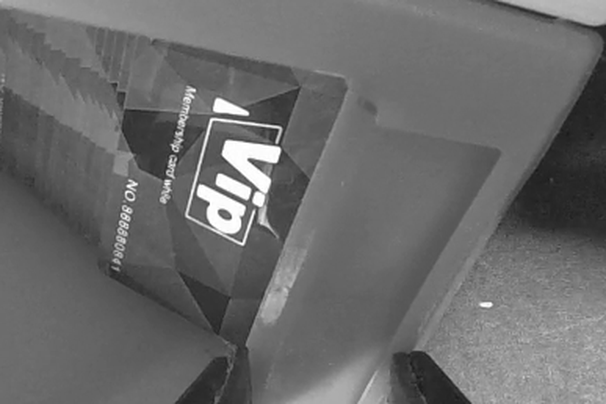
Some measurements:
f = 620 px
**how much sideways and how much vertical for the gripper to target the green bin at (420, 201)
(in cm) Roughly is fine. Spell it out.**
one centimetre to the right / three centimetres up

